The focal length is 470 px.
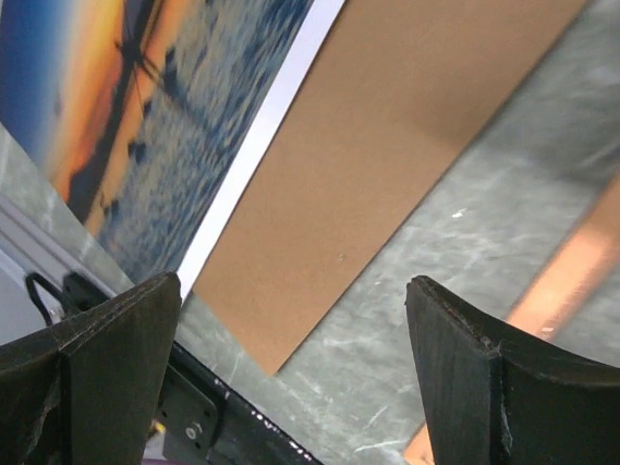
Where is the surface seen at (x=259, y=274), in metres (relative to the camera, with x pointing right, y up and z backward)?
(-0.032, -0.027, -0.304)

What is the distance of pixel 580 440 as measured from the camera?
54 millimetres

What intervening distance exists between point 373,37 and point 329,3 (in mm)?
29

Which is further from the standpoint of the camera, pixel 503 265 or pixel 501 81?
pixel 503 265

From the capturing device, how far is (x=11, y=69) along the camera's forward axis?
1.322 feet

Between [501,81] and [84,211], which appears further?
[84,211]

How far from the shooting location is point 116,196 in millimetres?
368

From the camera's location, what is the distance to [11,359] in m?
0.080

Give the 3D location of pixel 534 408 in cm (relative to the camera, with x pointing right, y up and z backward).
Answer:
(3.1, -2.4, -6.4)

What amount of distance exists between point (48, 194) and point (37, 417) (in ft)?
1.357

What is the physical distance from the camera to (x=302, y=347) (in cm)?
30.7

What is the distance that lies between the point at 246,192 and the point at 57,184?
0.217 meters

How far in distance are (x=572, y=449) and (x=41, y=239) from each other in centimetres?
49.7

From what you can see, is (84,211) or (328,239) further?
(84,211)

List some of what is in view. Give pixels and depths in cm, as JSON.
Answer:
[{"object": "board", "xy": [409, 141], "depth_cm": 22.6}]

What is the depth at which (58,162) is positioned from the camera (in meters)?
0.400

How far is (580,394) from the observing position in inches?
2.10

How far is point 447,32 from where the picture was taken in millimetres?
203
